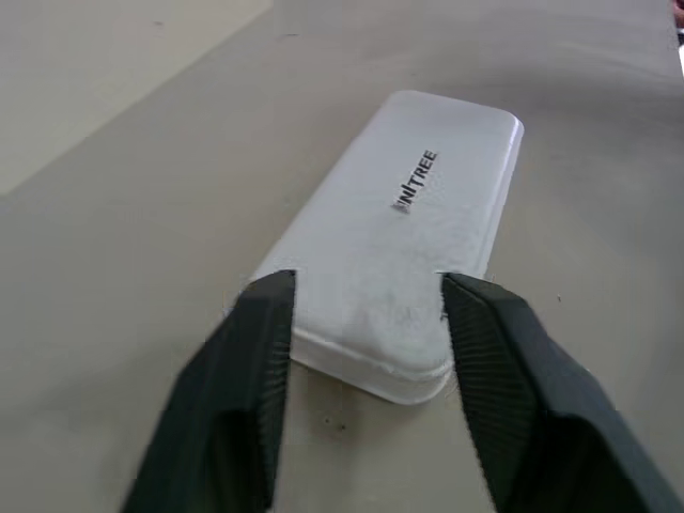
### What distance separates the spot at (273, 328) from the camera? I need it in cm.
about 7.1 cm

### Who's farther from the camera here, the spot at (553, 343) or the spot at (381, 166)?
the spot at (381, 166)

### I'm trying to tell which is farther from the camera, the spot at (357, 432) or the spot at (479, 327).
the spot at (357, 432)

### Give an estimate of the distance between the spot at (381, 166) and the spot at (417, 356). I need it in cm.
about 10.3 cm

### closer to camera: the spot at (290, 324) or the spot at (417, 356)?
the spot at (290, 324)

